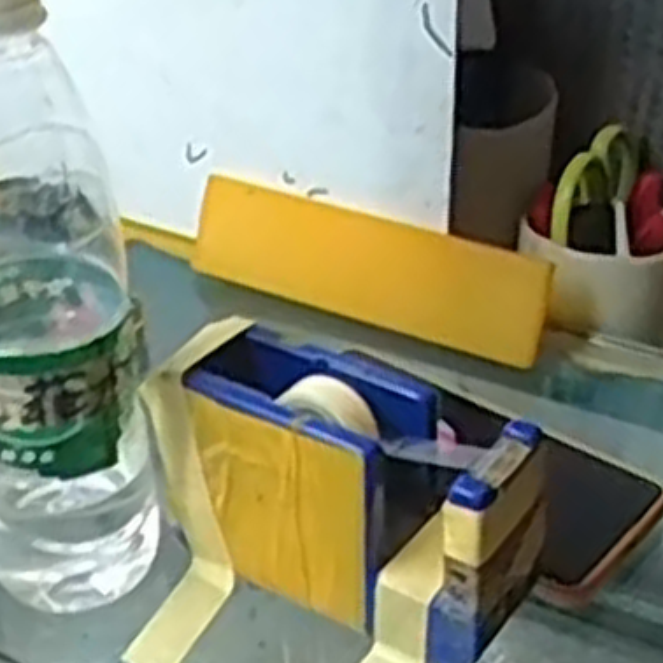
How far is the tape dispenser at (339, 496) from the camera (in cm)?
44.1
